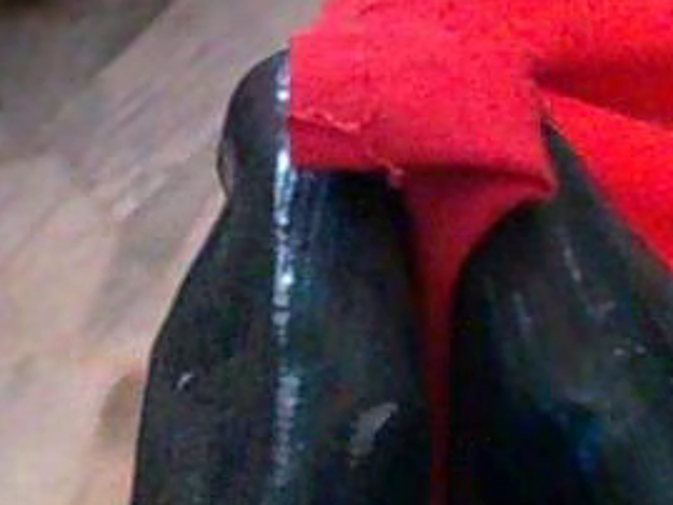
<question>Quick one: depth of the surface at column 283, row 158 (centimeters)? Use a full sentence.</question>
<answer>The depth of the surface at column 283, row 158 is 6.3 centimeters.</answer>
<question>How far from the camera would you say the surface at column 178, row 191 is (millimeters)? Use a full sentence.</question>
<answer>Relative to the camera, the surface at column 178, row 191 sits at a depth of 1131 millimeters.</answer>
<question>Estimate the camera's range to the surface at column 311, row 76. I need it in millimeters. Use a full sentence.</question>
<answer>The surface at column 311, row 76 lies at roughly 66 millimeters from the camera.</answer>
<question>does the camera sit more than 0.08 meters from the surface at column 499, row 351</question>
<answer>no</answer>
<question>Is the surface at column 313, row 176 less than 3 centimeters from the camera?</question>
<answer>no</answer>
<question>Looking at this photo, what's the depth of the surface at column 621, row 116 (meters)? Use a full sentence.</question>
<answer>Relative to the camera, the surface at column 621, row 116 sits at a depth of 0.109 meters.</answer>
